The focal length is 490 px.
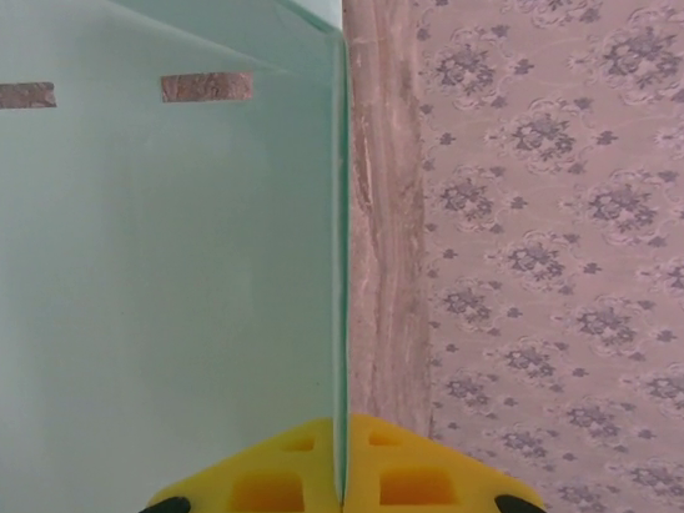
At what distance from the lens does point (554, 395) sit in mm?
511

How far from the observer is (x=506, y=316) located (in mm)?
498

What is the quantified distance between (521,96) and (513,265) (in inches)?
6.17

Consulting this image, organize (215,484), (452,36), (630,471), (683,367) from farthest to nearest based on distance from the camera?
(630,471), (683,367), (452,36), (215,484)

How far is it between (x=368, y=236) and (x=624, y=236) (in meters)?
0.23

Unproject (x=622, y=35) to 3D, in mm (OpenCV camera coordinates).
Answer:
(205, -162, 356)

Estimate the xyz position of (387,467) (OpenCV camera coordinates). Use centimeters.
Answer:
(0.7, 3.1, 7.2)

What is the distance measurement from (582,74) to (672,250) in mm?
163

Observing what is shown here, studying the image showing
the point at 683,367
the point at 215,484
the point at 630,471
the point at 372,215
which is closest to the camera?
the point at 215,484

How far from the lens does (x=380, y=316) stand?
39.4 cm

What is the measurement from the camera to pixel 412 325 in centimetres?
46.4

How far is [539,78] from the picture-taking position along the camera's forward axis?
15.47 inches

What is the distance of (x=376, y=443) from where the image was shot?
81 millimetres

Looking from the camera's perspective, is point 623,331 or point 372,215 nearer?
point 372,215

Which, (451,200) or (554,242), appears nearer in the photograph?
(554,242)

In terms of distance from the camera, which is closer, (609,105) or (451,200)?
(609,105)

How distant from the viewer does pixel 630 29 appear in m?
0.35

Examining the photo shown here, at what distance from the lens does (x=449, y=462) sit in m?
0.07

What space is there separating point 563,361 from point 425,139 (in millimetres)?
262

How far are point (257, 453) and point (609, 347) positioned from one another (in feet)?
1.55

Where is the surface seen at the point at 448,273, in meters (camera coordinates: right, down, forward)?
(0.111, 0.018, 0.508)

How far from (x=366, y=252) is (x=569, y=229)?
0.656 ft

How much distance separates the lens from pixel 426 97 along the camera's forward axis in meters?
0.44
